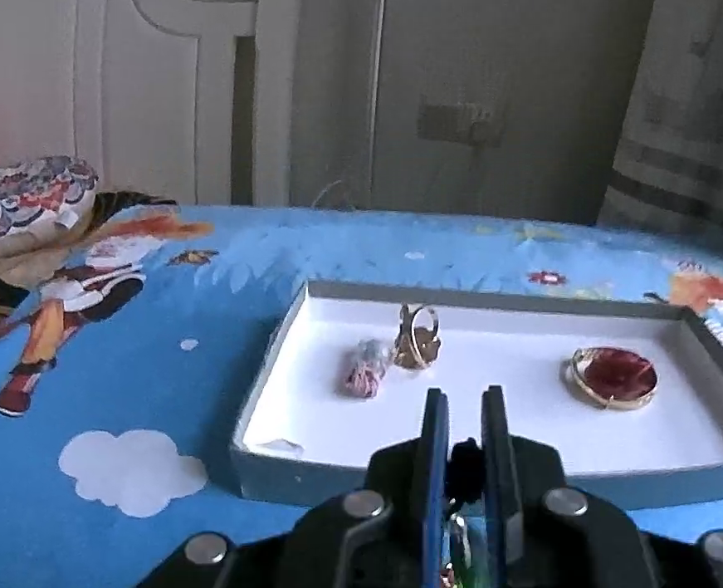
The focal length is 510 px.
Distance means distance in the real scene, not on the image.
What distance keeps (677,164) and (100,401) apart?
0.822 metres

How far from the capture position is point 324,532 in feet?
0.241

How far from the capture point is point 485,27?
0.904 meters

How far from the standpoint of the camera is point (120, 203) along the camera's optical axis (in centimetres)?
92.7

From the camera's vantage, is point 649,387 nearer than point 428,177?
Yes

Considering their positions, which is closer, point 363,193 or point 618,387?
point 618,387

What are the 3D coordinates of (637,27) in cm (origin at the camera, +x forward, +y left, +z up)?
(85.8, -55.7, 56.8)

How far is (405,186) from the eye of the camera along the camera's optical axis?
41.57 inches

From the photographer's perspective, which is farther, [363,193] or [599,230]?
[363,193]

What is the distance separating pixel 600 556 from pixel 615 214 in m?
0.853

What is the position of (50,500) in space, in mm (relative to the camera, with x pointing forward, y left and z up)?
(213, 165, -103)

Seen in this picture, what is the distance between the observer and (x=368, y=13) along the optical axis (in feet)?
2.971

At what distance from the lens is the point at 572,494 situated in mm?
76

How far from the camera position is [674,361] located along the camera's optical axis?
0.322 m

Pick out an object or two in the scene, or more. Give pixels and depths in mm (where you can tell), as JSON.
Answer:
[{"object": "grey tray", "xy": [661, 482], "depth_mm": 199}, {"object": "round red-and-gold brooch", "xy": [615, 377], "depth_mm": 283}, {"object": "gold ring", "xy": [418, 335]}, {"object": "white headboard", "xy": [53, 66], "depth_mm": 943}]

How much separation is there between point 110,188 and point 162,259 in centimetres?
74.9

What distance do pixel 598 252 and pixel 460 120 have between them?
0.566 m

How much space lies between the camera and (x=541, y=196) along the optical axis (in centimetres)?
104.9
